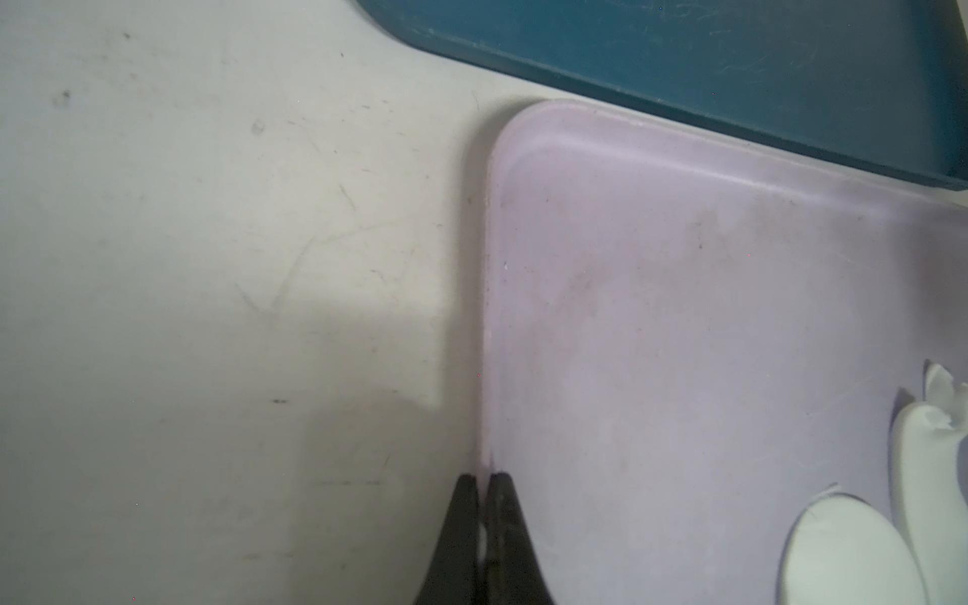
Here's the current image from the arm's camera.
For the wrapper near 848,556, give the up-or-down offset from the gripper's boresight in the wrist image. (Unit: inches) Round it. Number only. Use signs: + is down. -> 2
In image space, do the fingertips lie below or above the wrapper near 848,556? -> above
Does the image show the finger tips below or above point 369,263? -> below
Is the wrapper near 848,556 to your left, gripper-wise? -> no
